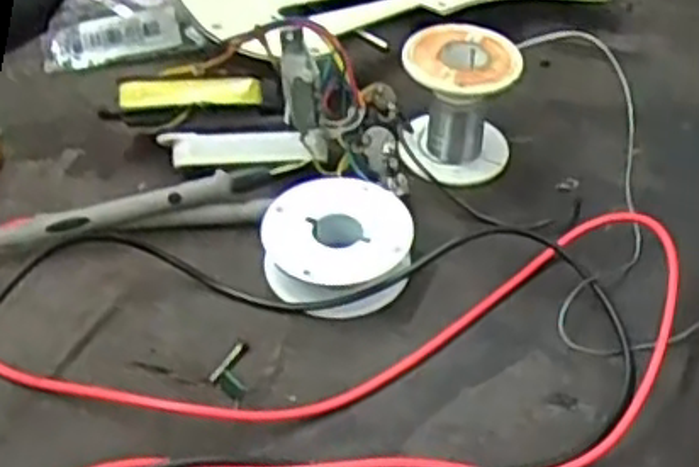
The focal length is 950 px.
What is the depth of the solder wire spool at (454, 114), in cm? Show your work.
Edges: (461, 23), (461, 187)
True size: about 7.7 cm
Apparent size = 187 - 23 = 164 px
Depth = focal length * true size / apparent size = 950 * 7.7 / 164 = 44.6 cm
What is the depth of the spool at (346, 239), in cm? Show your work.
Edges: (259, 236), (414, 236)
True size: about 6.6 cm
Apparent size = 414 - 259 = 155 px
Depth = focal length * true size / apparent size = 950 * 6.6 / 155 = 40.5 cm
